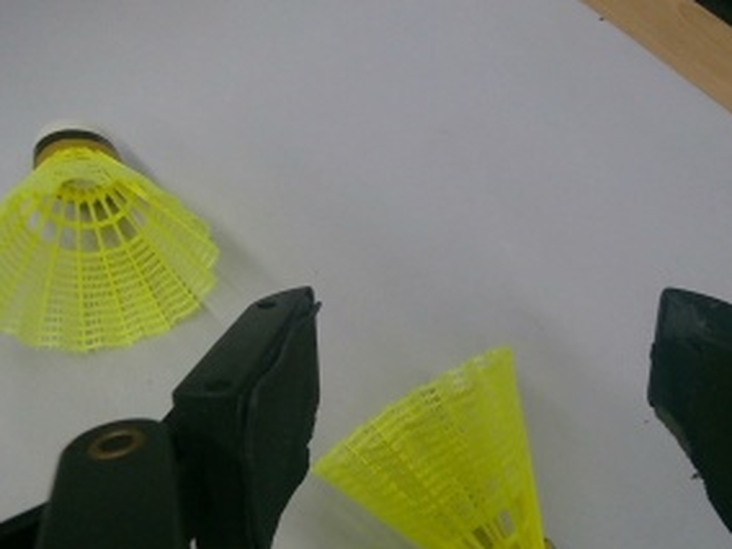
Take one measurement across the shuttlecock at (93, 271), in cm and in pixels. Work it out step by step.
Real span ≈ 6.0 cm
Opposite edges: (5, 196), (164, 331)
Span in the image = √((164 − 5)² + (331 − 196)²) = 209 px
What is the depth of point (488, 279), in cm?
22.0
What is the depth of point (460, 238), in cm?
22.6
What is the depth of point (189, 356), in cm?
18.7
